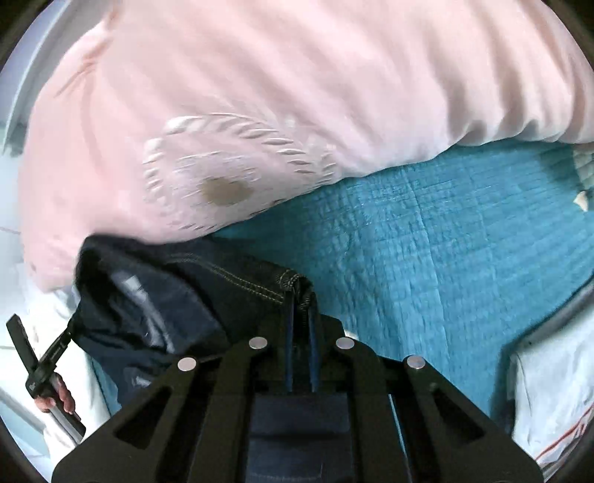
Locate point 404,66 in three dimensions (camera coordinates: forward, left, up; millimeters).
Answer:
(84, -57, 93)

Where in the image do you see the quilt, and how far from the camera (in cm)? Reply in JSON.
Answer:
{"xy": [427, 242], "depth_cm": 19.4}

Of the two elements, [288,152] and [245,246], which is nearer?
[288,152]

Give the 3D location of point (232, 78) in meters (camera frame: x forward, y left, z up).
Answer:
(0.090, 0.032, 0.082)

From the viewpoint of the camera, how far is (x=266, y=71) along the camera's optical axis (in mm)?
88

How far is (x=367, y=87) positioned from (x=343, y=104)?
0.057ft

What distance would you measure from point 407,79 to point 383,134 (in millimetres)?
44

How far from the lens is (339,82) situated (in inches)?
3.76

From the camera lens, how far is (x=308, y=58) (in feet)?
0.274

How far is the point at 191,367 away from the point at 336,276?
0.166 metres

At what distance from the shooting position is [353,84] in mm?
96

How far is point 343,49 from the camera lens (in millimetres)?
79

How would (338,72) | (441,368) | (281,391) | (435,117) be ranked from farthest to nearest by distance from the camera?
1. (441,368)
2. (435,117)
3. (338,72)
4. (281,391)

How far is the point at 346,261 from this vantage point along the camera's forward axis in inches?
8.42

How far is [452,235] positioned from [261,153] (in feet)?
0.620

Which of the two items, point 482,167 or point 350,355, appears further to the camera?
point 482,167

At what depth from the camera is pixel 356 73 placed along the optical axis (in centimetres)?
9.0

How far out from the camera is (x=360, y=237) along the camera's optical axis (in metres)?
0.214
